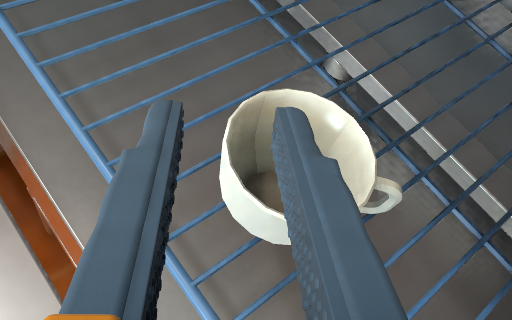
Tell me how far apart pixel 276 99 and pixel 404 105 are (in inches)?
7.99

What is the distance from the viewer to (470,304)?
0.372 meters

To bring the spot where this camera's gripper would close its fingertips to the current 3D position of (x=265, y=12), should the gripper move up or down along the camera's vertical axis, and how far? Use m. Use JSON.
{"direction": "up", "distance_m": 0.112}

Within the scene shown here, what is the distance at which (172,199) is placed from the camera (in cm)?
12.6

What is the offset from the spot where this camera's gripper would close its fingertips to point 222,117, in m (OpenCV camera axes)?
(-0.020, -0.026, 0.246)

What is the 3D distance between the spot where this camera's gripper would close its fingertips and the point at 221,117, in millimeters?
248

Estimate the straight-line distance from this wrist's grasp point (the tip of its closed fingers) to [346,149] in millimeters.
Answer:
116

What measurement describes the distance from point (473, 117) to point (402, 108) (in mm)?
122

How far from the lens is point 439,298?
14.52 inches

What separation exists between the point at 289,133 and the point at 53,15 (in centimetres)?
37.3

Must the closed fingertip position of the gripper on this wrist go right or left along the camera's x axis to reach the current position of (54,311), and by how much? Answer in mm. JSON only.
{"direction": "left", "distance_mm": 113}

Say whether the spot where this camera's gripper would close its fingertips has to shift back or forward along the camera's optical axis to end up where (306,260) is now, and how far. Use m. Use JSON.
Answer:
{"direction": "back", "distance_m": 0.066}

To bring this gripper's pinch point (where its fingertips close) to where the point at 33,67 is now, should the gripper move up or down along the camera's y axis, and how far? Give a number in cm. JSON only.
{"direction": "up", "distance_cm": 4.8}

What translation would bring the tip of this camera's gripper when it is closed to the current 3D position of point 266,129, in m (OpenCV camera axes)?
(0.017, -0.006, 0.110)

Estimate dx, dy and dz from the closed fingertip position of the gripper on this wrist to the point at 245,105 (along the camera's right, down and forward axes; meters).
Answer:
(0.005, -0.016, 0.076)

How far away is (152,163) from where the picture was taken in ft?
0.396

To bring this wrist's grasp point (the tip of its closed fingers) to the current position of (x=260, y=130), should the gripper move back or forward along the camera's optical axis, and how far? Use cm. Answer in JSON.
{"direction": "forward", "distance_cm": 10.9}

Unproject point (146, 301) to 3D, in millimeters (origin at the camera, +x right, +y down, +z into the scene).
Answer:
(-20, 26, 82)

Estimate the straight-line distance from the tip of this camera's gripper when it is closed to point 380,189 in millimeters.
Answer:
115

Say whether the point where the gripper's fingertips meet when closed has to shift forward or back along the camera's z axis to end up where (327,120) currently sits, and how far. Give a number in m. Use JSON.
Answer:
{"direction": "forward", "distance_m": 0.099}
